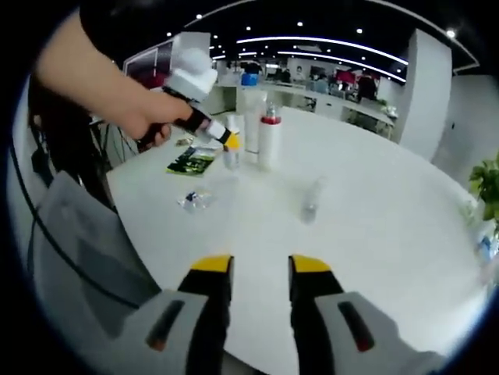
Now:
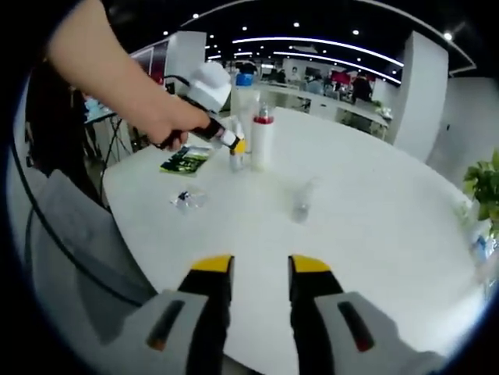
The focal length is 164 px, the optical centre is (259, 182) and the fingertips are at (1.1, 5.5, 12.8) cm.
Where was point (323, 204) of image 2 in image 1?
[329, 203]
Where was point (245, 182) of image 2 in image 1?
[253, 182]
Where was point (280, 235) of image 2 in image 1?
[284, 236]
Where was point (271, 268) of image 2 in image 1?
[273, 268]
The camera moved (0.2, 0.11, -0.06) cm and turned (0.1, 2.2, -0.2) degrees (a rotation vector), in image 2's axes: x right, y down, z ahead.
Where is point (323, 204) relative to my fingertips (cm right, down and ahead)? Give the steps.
Match in image 1: (329, 203)
Lens distortion: small
Corrected for the turn = (329, 203) rotated by (-0.1, -2.2, 0.2) degrees = (322, 203)
Shift in x = 322 - 323 = -1 px, too small to triangulate
Depth by eye ≈ 31.8 cm
Right of the camera ≈ 13.2 cm
Down from the camera ≈ 4.4 cm
From the fingertips = (right, down, depth) - fingertips = (13.2, 4.4, 31.8) - (1.1, 5.5, 12.8) = (12.1, -1.1, 19.0) cm
Between the fingers? no
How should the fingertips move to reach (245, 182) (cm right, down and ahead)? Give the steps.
Match in image 1: (253, 182)
Lens distortion: small
Corrected for the turn = (253, 182) rotated by (-0.1, -2.2, 0.2) degrees = (247, 182)
Shift in x = 247 - 245 = 2 px, too small to triangulate
Depth by eye ≈ 35.7 cm
Right of the camera = (x - centre x) · depth / focal length = (245 - 259) · 35.7 / 164 = -3.0 cm
Down from the camera = (y - centre y) · depth / focal length = (182 - 182) · 35.7 / 164 = 0.0 cm
From the fingertips = (right, down, depth) - fingertips = (-3.0, 0.0, 35.7) - (1.1, 5.5, 12.8) = (-4.1, -5.5, 22.9) cm
Between the fingers? no
